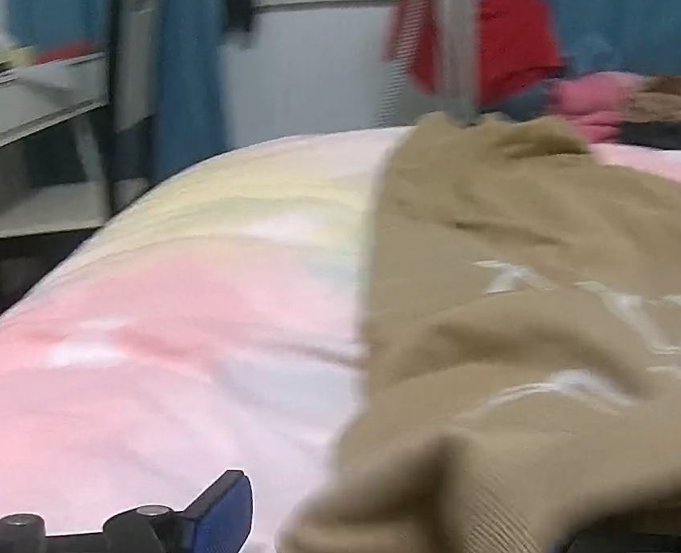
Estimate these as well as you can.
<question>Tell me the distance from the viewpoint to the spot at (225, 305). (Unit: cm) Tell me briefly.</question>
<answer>About 35.6cm from the camera.</answer>
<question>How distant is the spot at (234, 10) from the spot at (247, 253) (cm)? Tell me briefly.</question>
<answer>Around 144.3cm.</answer>
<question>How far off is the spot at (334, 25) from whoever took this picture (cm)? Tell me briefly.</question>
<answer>About 162.1cm.</answer>
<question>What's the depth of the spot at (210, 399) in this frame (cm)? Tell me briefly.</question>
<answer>Close to 28.1cm.</answer>
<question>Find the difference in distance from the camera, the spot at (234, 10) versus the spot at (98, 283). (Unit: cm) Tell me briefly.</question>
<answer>About 122.1cm.</answer>
